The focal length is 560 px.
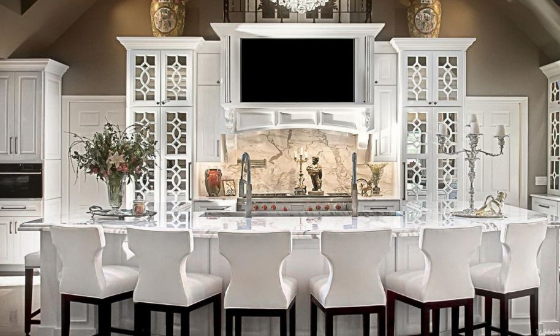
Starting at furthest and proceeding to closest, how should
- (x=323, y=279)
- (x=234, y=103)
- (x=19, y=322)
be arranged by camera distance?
(x=234, y=103) > (x=19, y=322) > (x=323, y=279)

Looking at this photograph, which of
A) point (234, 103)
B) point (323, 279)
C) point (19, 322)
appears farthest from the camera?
point (234, 103)

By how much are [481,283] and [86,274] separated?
2.44m

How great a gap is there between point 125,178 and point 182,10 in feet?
9.69

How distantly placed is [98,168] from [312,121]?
9.42 feet

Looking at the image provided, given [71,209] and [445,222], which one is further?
[71,209]

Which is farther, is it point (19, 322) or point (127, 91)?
point (127, 91)

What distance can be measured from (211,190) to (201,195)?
0.77ft

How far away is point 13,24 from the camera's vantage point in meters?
5.88

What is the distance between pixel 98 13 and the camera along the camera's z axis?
6723 millimetres

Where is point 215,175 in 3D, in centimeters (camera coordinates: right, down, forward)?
(-75, 9, 643)

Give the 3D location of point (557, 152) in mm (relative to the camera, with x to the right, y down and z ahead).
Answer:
(3254, -176, 6516)

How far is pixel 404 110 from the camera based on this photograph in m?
6.21

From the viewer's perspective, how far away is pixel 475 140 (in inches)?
157

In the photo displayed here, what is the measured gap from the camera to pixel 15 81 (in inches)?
245

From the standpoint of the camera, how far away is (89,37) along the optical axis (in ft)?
22.1

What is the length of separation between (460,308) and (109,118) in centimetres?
472

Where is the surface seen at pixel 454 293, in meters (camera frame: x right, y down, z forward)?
(1.01, 0.73, 3.23)

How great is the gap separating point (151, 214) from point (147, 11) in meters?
3.56

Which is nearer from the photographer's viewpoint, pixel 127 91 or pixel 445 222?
pixel 445 222

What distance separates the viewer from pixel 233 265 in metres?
3.07

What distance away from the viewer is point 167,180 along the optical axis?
6242 millimetres

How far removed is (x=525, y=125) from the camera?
265 inches
